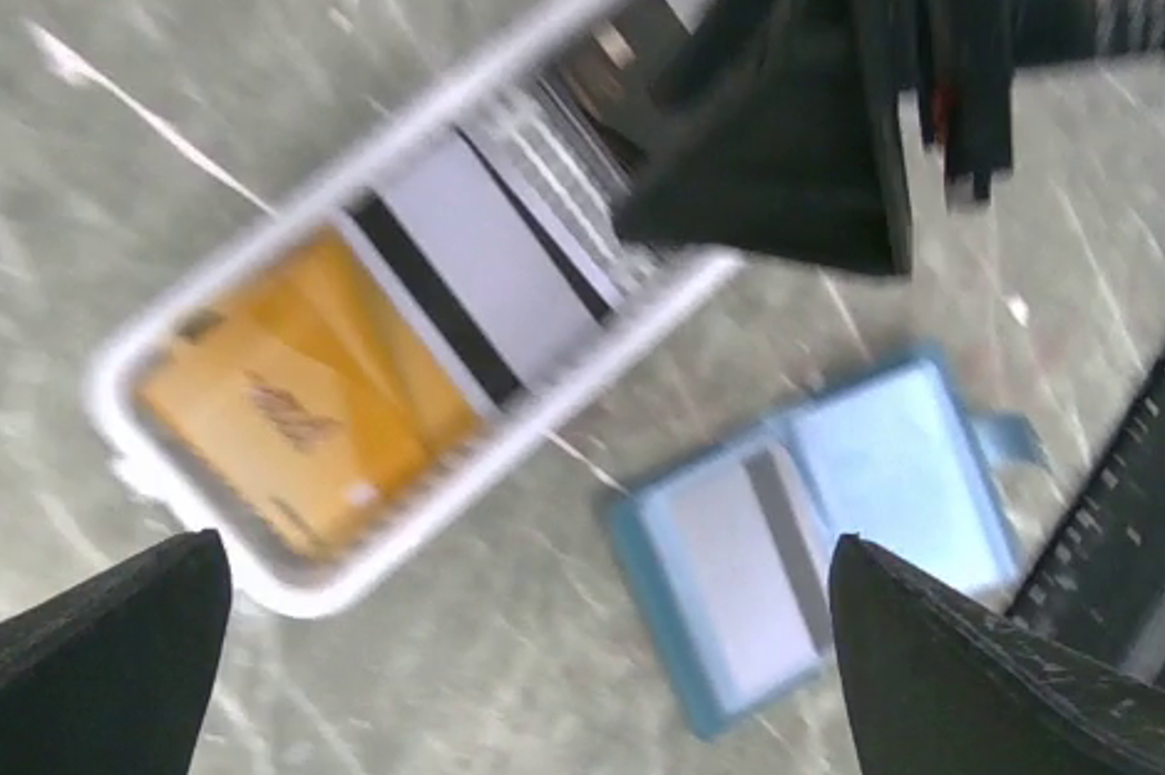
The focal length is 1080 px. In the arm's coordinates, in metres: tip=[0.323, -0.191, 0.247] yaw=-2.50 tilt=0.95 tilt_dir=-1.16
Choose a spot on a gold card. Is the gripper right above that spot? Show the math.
Gold card: at (296, 388)
Where the gripper would land: (346, 496)
Error right in the picture ≈ -0.018 m
Error up in the picture ≈ 0.035 m
Picture right, in the arm's axes = (cos(yaw), sin(yaw)) = (cos(-2.50), sin(-2.50)) = (-0.801, -0.598)
Picture up, in the arm's axes = (-sin(yaw), cos(yaw)) = (0.598, -0.801)
Move = error right · picture right + error up · picture up = -0.018 · (-0.801, -0.598) + 0.035 · (0.598, -0.801) = (0.035, -0.017) m
Goal = tip + move = (0.323, -0.191) + (0.035, -0.017) = (0.358, -0.208) m
Length of the move = √(0.035² + (-0.017)²) = 0.039 m
Lined up (within 0.02 m)? 0.039 ≥ 0.02, so no
